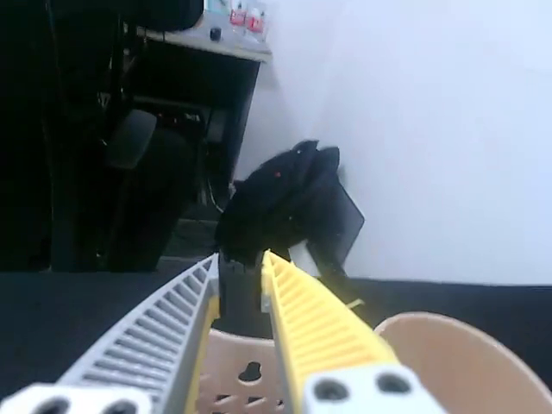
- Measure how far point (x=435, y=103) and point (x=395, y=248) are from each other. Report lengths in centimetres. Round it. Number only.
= 32
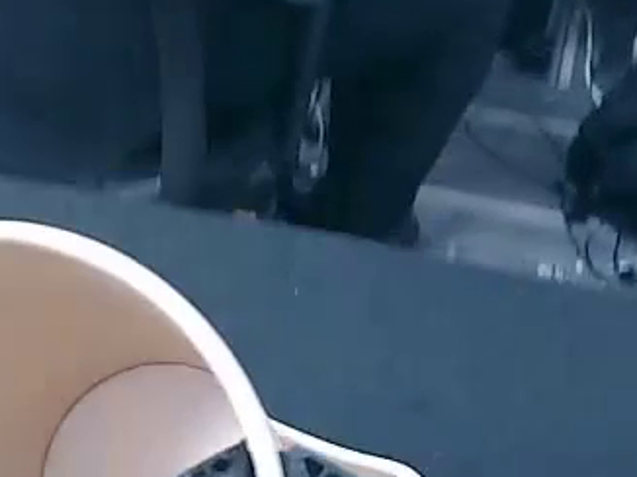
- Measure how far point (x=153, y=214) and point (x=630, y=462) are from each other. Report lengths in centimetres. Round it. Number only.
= 25
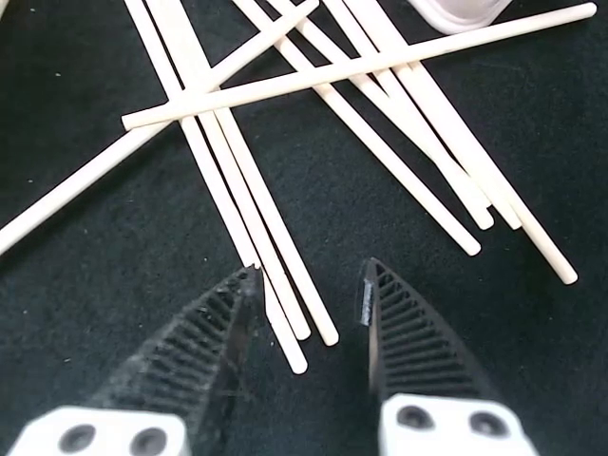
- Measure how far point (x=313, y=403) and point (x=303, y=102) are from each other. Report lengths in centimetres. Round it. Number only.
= 12
